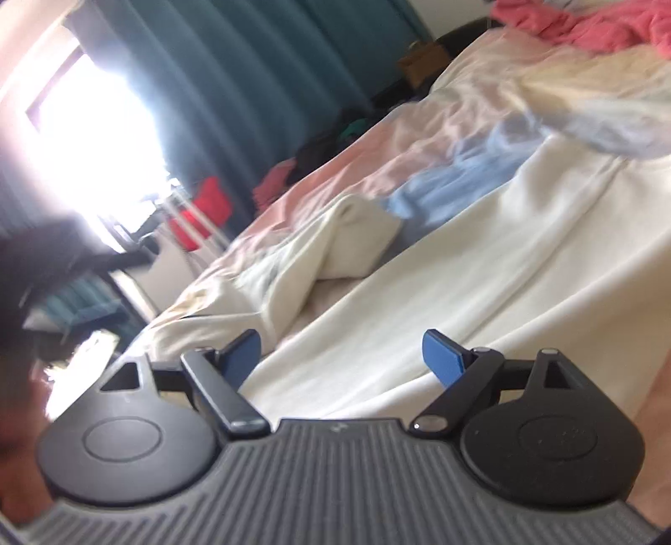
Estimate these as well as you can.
The real-world distance between the point at (155, 157) and the point at (447, 476) is approximately 185.8 cm.
The point at (266, 205) has a depth from the camera of 149.3 cm.
Along the camera's viewing axis, the point at (547, 172) is 24.0 cm out.
The image puts the point at (155, 157) at a depth of 144.2 cm.
Between the point at (577, 254) and the point at (306, 339), the nearer to the camera turns out to be the point at (577, 254).
